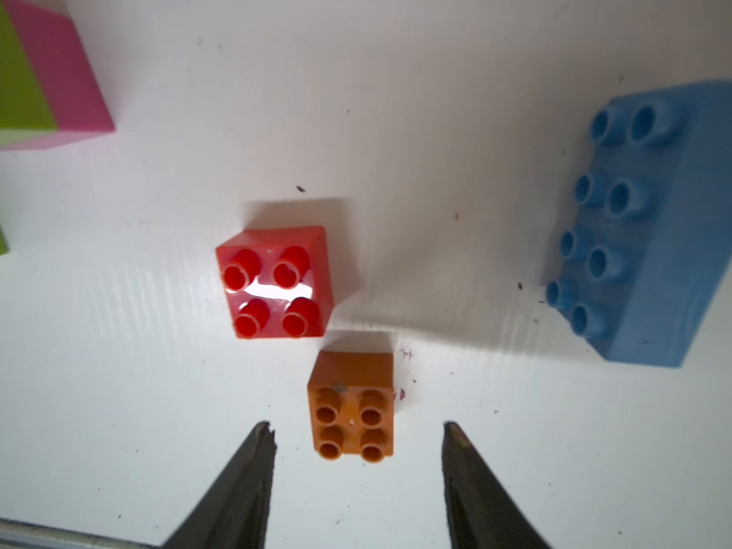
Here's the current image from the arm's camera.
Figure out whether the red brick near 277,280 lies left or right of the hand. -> I'm going with left.
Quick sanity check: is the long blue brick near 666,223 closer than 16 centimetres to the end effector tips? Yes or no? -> yes
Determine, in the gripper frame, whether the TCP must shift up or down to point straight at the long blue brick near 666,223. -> Move up.
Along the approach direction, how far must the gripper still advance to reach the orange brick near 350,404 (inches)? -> 0.6 inches or so.
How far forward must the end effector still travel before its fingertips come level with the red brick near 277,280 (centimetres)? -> The red brick near 277,280 is 2.0 centimetres ahead.
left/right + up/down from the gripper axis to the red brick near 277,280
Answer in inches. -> Go 1.0 inches to the left and 1.7 inches up.
